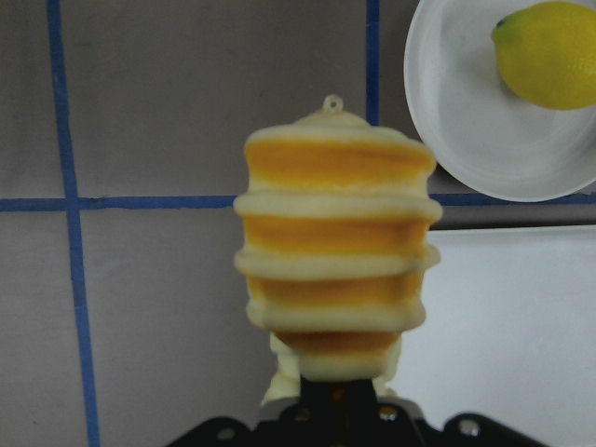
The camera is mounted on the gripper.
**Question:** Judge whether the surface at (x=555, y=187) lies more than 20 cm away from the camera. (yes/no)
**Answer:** yes

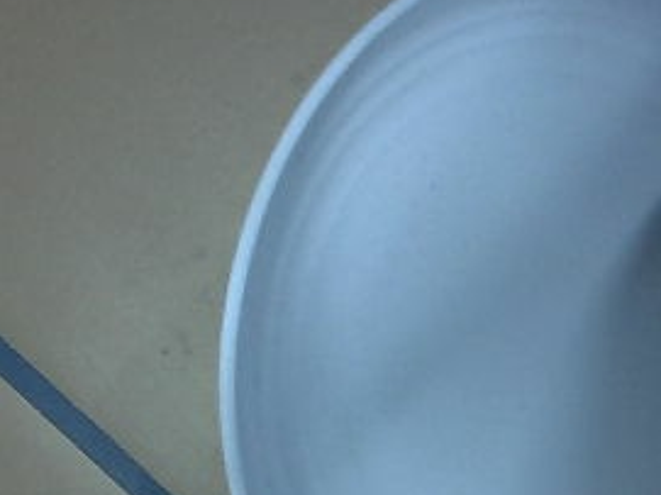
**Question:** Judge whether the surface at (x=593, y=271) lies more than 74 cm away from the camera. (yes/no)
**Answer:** no

